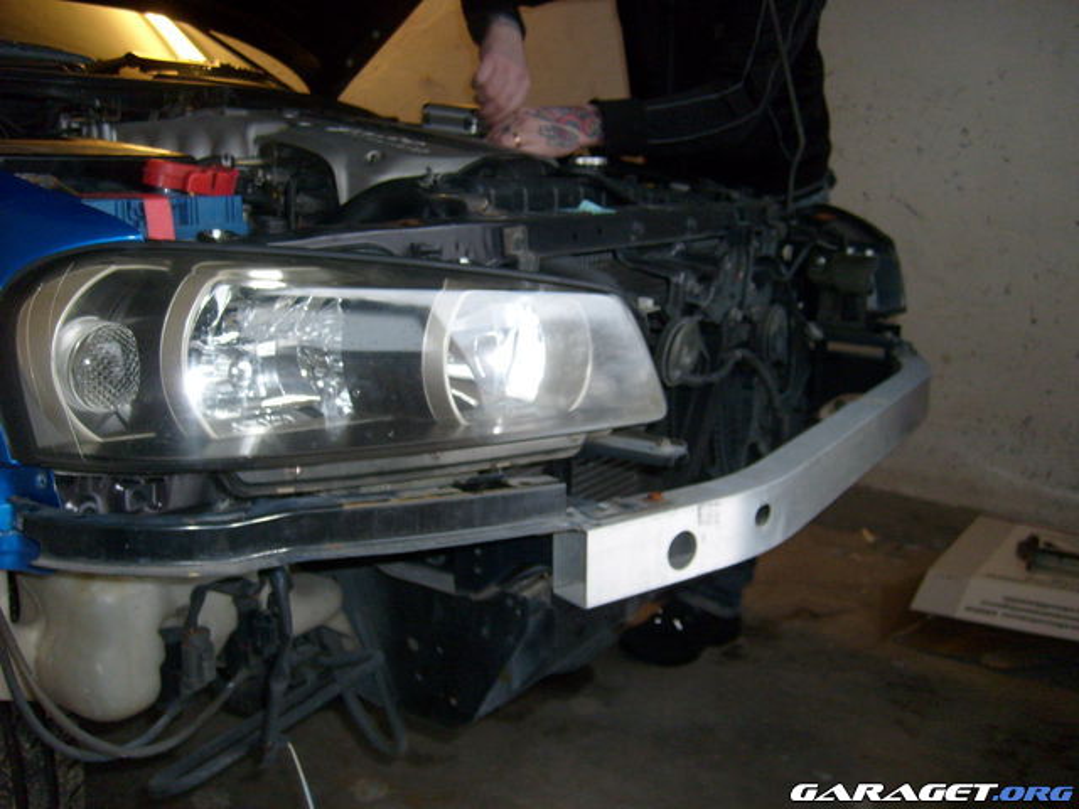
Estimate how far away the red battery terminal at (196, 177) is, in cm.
127.0
